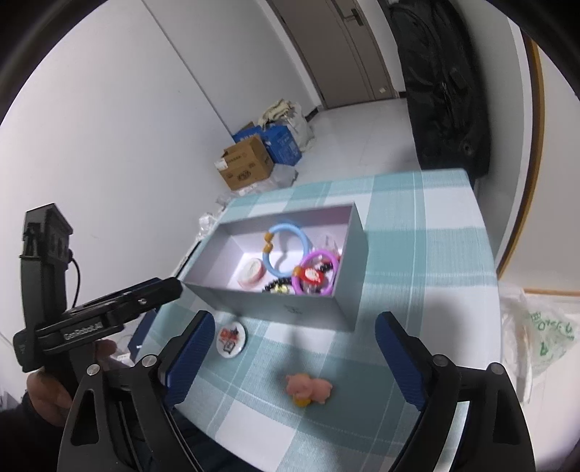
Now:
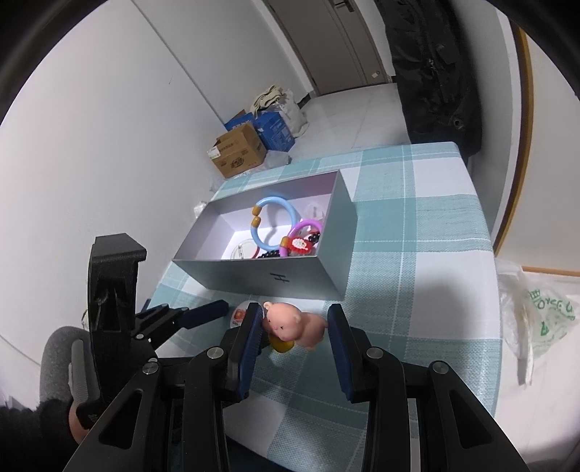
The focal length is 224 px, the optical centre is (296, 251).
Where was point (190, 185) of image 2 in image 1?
[196, 196]
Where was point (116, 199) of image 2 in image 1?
[121, 206]
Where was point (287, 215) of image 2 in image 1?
[299, 242]
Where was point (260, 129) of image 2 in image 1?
[268, 142]
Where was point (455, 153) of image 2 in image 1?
[464, 182]
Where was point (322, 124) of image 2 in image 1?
[329, 140]
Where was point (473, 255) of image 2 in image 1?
[478, 291]
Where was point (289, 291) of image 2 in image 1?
[300, 322]
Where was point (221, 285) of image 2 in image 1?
[230, 309]
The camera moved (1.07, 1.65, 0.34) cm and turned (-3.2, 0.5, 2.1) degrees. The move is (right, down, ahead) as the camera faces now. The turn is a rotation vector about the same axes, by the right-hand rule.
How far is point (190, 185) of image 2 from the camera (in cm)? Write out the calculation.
In image 1: (196, 196)
Lens distortion: too large to triangulate
Estimated depth ~ 112.4 cm
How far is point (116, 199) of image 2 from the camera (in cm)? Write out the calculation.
In image 1: (121, 206)
Lens distortion: too large to triangulate
Estimated depth ~ 77.5 cm
